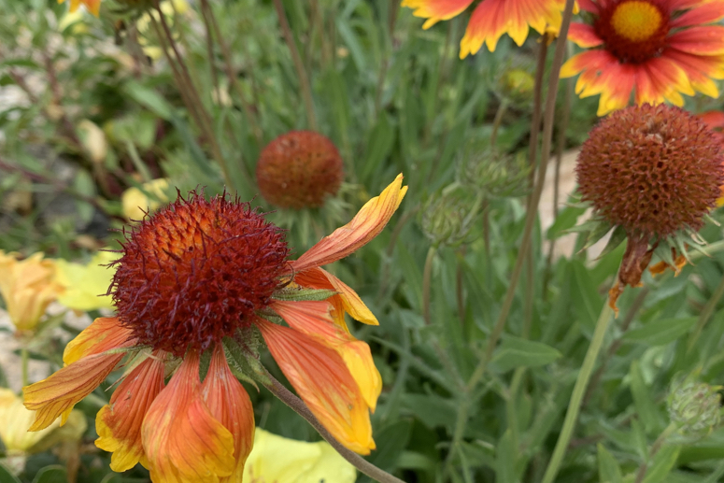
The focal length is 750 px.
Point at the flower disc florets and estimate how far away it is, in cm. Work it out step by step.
Pixel: (197, 273)
Edges: (119, 318), (278, 228)
Size in the image = sqrt((278 - 119)^2 + (318 - 228)^2) = 183 px
Actual size ≈ 3.0 cm
Distance = focal length * actual size / size in the image = 750 * 3.0 / 183 = 12.3 cm
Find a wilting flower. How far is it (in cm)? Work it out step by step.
Pixel: (208, 320)
Edges: (100, 438), (405, 190)
Size in the image = sqrt((405 - 100)^2 + (438 - 190)^2) = 393 px
Actual size ≈ 6.4 cm
Distance = focal length * actual size / size in the image = 750 * 6.4 / 393 = 12.2 cm
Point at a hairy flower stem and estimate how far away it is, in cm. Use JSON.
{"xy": [373, 469], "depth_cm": 12.5}
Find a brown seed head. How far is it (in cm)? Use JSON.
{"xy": [651, 170], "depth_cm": 15.0}
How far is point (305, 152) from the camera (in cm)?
23.1
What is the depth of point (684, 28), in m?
0.20
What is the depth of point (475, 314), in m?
0.23
